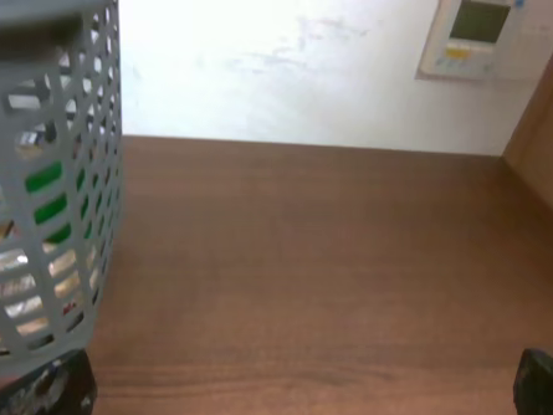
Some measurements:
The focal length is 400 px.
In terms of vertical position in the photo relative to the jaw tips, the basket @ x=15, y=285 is further up.
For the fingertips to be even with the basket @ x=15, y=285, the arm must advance 14 centimetres.
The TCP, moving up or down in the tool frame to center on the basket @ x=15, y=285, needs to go 7 centimetres down.
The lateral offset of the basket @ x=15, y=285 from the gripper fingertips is 18 centimetres to the left.
